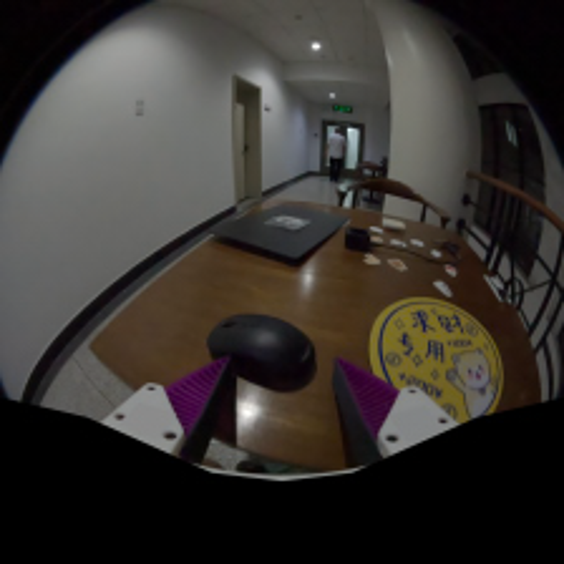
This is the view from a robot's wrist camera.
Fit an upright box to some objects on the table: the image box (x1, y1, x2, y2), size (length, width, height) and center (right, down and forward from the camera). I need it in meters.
- black computer mouse: [206, 315, 315, 390]; [0.102, 0.050, 0.043]; [-0.021, 0.065, 0.196] m

